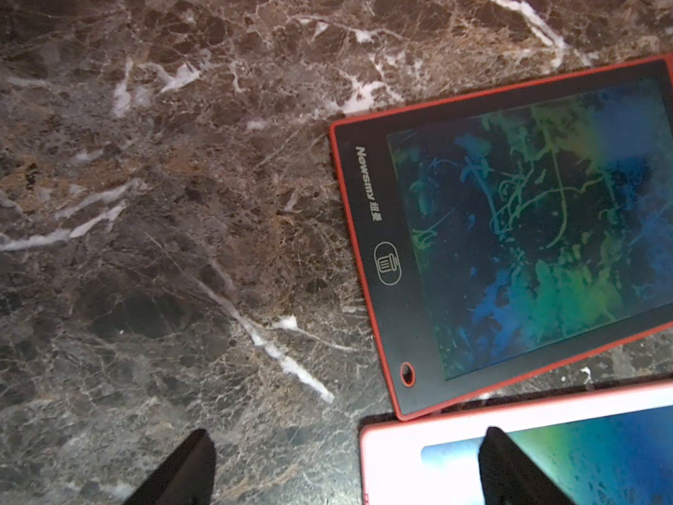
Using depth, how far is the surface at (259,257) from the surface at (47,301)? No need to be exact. 94 mm
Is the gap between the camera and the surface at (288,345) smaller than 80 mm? no
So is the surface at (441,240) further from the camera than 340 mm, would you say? no
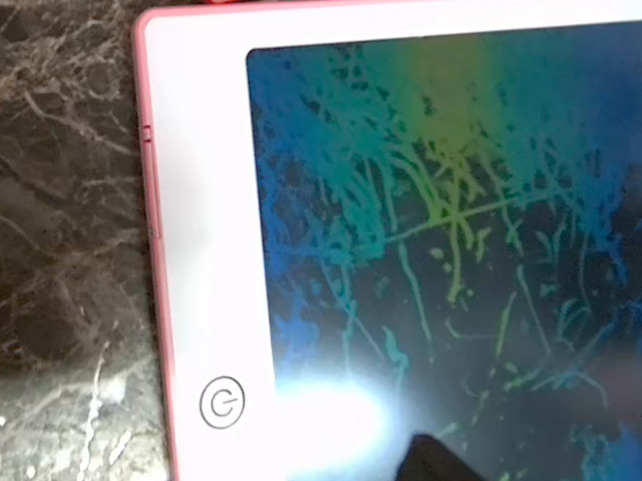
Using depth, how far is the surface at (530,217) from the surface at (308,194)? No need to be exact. 73 mm
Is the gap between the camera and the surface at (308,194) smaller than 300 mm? yes
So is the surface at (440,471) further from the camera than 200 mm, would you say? no
